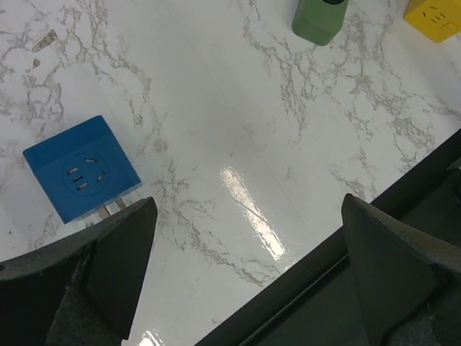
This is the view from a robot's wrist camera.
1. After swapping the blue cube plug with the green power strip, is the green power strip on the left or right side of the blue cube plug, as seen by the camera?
Left.
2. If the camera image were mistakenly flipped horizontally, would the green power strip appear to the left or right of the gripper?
Left.
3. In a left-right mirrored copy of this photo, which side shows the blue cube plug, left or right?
Right.
